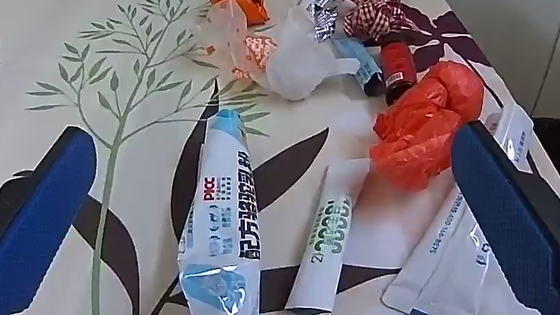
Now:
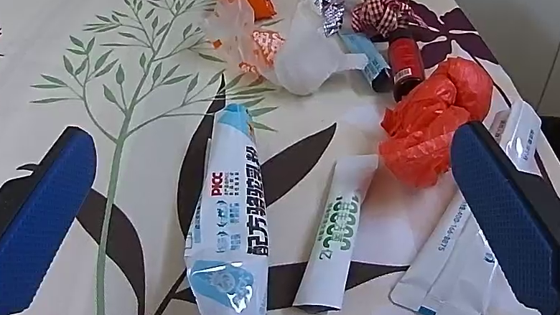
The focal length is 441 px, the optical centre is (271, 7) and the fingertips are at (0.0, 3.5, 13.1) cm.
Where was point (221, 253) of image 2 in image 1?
[213, 257]
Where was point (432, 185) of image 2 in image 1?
[423, 188]
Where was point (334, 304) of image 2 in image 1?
[325, 307]
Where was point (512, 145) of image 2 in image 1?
[504, 147]
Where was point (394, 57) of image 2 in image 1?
[386, 61]
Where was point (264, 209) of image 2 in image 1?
[256, 213]
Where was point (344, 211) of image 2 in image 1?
[335, 215]
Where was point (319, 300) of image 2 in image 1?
[310, 303]
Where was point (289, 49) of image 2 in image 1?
[281, 54]
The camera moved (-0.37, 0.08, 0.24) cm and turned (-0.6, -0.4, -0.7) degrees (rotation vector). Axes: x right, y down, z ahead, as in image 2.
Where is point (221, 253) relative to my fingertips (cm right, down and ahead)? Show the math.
Match in image 1: (213, 257)
Lens distortion: too large to triangulate
Depth ~ 16.4 cm
Right of the camera ~ -2.1 cm
Down from the camera ~ 10.3 cm
Offset = (right, down, depth) - fingertips = (-2.1, 10.3, 16.4) - (0.0, 3.5, 13.1) = (-2.1, 6.8, 3.3) cm
Would closing now pinch that exact spot? no
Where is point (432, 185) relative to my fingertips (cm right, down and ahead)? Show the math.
Match in image 1: (423, 188)
Lens distortion: too large to triangulate
Depth ~ 19.6 cm
Right of the camera ~ 8.0 cm
Down from the camera ~ 8.8 cm
Offset = (right, down, depth) - fingertips = (8.0, 8.8, 19.6) - (0.0, 3.5, 13.1) = (8.0, 5.3, 6.5) cm
Would closing now pinch that exact spot? no
